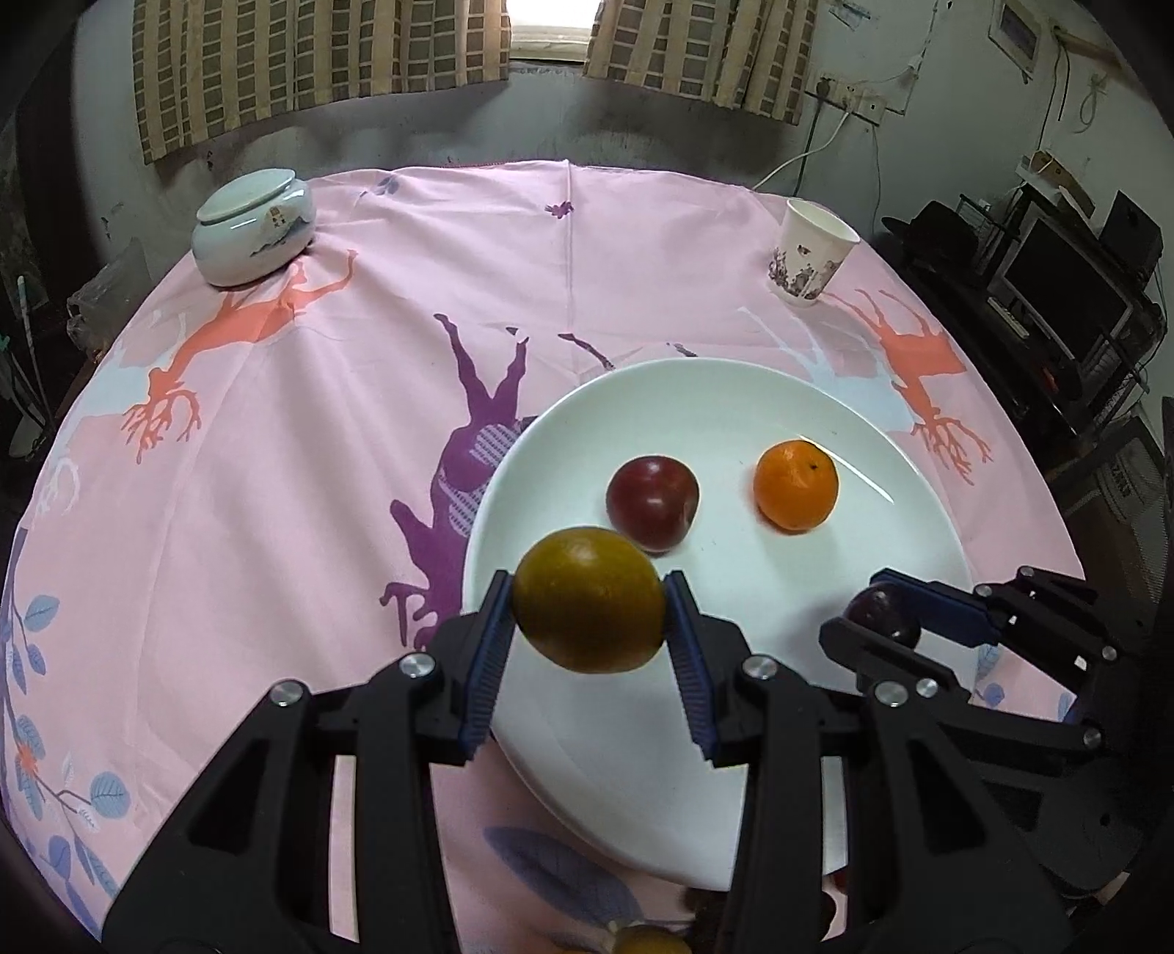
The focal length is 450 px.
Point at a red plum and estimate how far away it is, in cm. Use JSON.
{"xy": [651, 500], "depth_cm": 17.7}
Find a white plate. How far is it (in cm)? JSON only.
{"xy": [734, 397], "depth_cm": 24.3}
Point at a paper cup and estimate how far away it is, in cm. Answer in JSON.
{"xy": [811, 254], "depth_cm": 31.4}
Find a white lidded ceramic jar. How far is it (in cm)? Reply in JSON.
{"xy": [254, 224], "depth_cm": 27.1}
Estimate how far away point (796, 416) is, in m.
0.244
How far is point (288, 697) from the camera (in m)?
0.062
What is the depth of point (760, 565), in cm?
20.2
